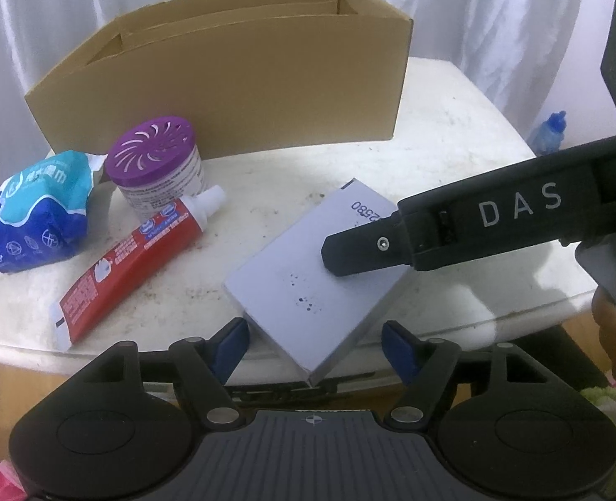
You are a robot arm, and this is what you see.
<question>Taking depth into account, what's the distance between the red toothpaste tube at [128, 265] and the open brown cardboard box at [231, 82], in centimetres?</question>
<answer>13.9</answer>
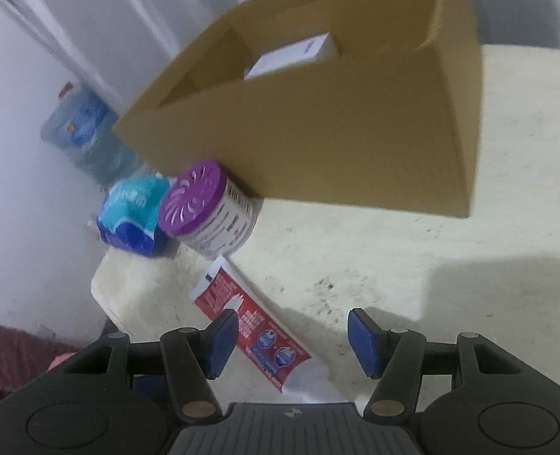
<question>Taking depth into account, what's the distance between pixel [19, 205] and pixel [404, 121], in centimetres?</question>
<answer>128.7</answer>
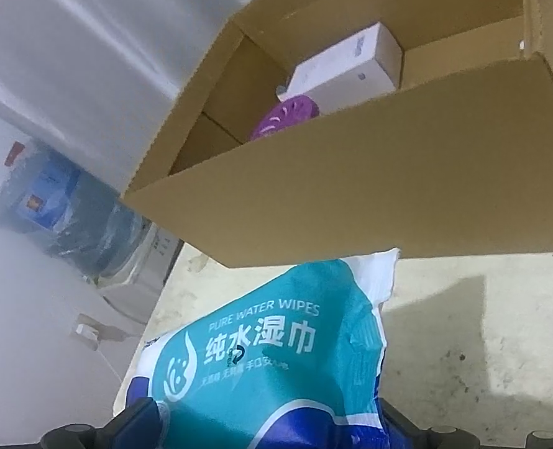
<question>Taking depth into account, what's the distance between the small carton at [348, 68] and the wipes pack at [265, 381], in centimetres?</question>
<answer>28.9</answer>
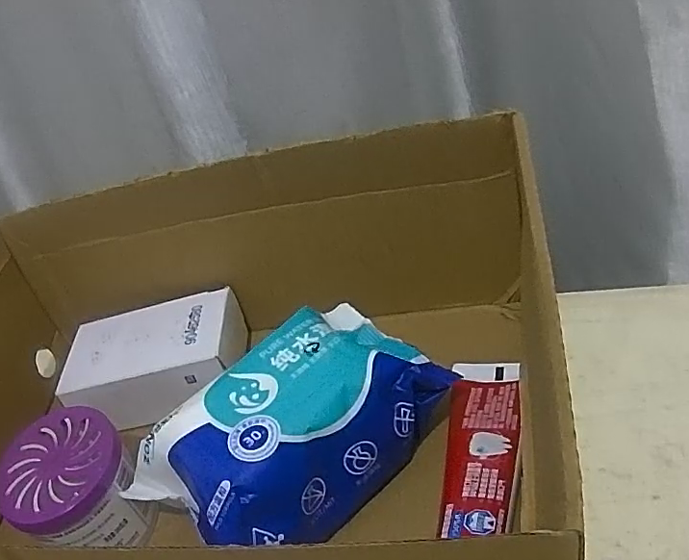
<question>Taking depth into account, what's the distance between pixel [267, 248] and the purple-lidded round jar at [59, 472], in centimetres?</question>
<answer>15.9</answer>
